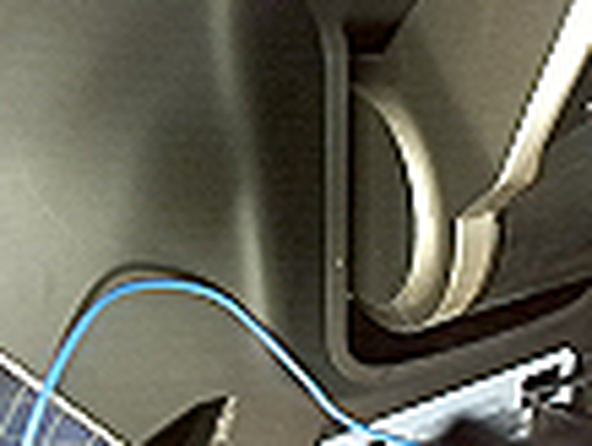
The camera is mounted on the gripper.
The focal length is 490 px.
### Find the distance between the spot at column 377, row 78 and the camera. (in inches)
The depth is 8.0 in.

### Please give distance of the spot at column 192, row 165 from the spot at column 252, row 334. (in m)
About 0.095 m apart.

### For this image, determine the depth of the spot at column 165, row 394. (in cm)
I'd say 24.9 cm.

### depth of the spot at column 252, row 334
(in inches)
It's 10.2 in away.

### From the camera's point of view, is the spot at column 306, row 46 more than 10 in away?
nope

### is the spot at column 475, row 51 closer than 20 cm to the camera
yep

